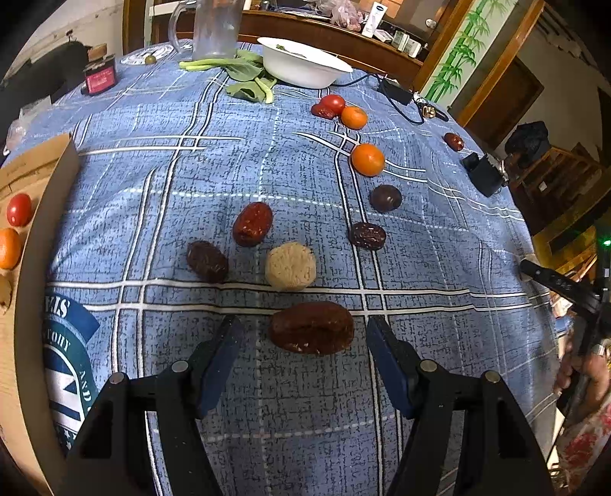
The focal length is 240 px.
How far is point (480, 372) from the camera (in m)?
0.144
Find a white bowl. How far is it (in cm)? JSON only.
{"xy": [305, 63], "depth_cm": 22.6}
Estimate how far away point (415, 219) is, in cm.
20.5
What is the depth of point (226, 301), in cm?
12.7
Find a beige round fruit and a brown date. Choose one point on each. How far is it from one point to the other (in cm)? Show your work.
Beige round fruit: pixel (291, 266), depth ~ 13.0 cm
Brown date: pixel (312, 327), depth ~ 11.6 cm
Difference across the image ~ 3.3 cm
Depth difference = 13.0 - 11.6 = 1.4 cm
Distance = sqrt(difference across the image**2 + depth difference**2) = sqrt(3.3**2 + 1.4**2) = 3.6 cm
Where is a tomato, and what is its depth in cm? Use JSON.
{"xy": [333, 102], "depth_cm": 24.4}
